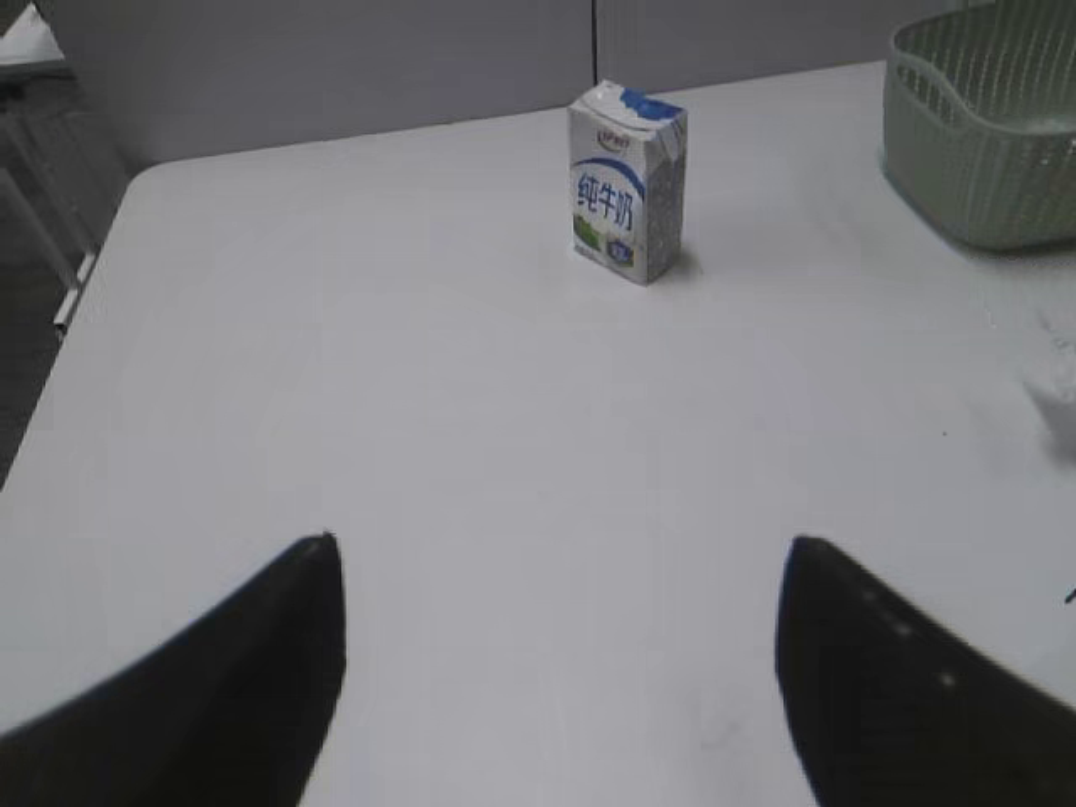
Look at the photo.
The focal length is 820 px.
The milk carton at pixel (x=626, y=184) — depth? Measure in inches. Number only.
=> 18.9
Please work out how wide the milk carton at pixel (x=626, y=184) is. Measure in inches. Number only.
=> 2.8
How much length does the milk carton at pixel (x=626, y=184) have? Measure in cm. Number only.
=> 11.2
